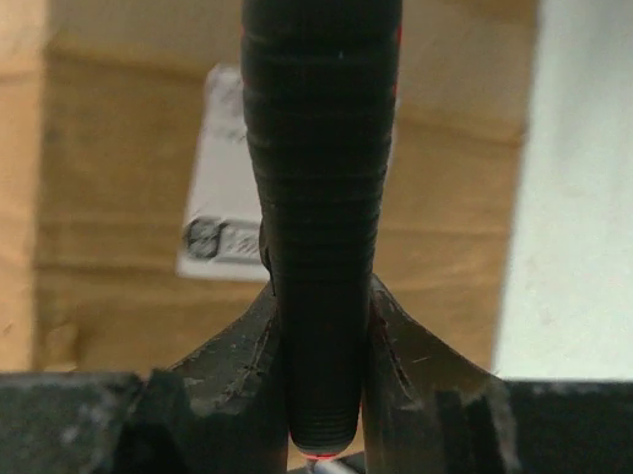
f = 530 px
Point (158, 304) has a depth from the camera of 0.155 metres.
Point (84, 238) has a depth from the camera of 0.142 metres.
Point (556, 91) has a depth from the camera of 0.234 metres.
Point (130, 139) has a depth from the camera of 0.145 metres.
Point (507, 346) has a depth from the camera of 0.256 metres.
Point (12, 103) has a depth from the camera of 0.142 metres.
